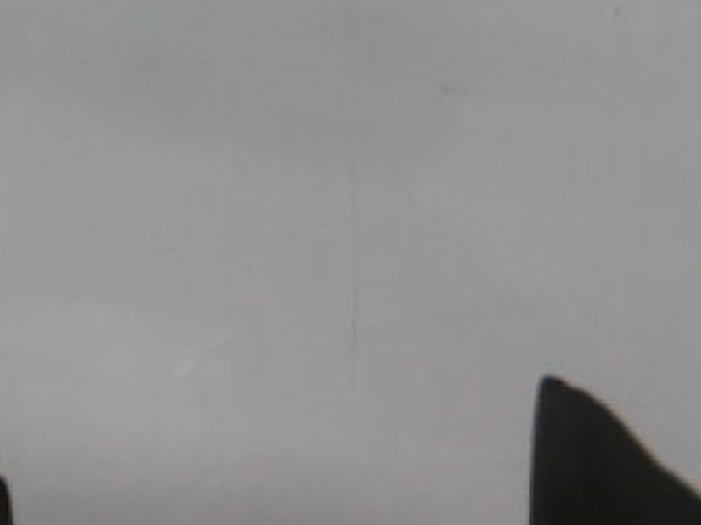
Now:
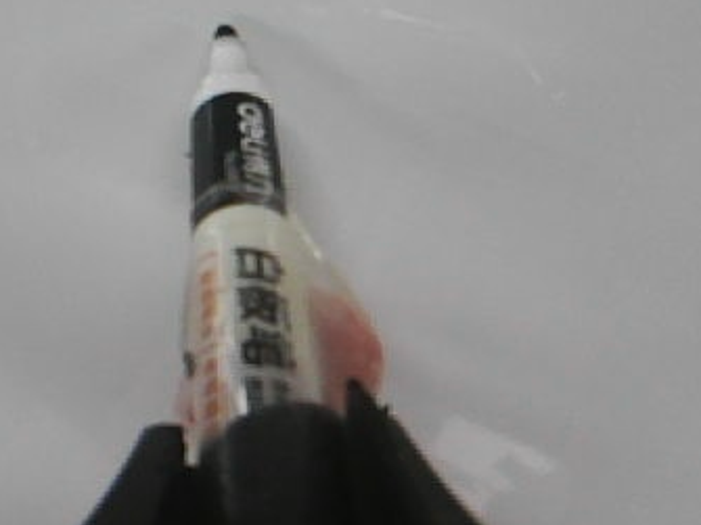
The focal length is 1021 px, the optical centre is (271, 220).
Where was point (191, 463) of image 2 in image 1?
on the gripper
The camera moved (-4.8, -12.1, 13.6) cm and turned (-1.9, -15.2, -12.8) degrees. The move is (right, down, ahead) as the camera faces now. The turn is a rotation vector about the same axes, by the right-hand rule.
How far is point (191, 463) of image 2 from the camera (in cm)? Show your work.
Same point in image 1: it moves with the camera, so can't triangulate
Depth ≈ 10.3 cm
